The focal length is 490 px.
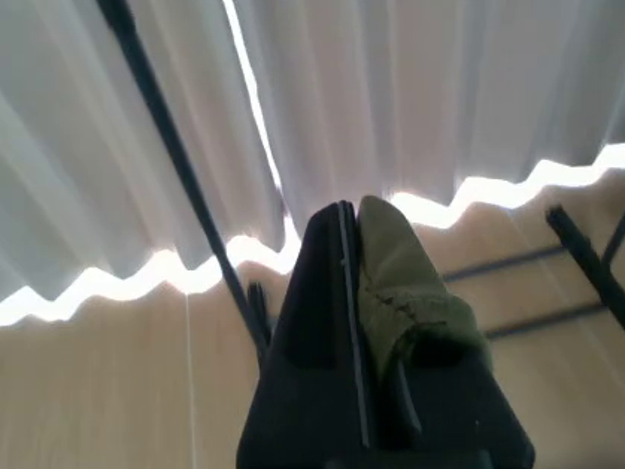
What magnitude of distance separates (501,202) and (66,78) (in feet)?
3.153

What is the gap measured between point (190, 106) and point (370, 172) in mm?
395

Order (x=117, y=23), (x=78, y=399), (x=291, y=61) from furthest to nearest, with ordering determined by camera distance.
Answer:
(x=78, y=399)
(x=291, y=61)
(x=117, y=23)

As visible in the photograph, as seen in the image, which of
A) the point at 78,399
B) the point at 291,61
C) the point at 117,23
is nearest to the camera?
the point at 117,23

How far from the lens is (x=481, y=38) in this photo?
2.922ft

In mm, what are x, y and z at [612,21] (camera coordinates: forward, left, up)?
(912, -566, 402)

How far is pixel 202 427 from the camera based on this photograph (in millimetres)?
949

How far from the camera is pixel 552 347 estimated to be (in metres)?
0.943

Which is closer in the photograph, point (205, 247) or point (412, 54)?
point (412, 54)

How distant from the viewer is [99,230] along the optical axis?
41.35 inches

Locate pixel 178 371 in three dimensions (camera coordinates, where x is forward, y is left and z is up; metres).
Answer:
(1.032, 0.285, -0.287)

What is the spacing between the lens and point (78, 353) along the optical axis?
3.590ft

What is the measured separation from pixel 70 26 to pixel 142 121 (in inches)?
7.34

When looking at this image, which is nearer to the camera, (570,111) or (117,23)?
(117,23)

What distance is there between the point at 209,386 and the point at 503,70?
0.863m

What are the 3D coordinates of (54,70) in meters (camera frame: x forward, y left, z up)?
(0.787, 0.417, 0.264)

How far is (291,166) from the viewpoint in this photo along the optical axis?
39.49 inches

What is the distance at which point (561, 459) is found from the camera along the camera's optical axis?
0.823 metres

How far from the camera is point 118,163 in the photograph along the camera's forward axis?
3.105ft

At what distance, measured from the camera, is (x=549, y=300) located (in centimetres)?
100.6

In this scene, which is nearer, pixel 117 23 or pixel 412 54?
pixel 117 23

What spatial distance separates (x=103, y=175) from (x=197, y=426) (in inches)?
20.66

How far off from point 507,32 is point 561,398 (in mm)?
678
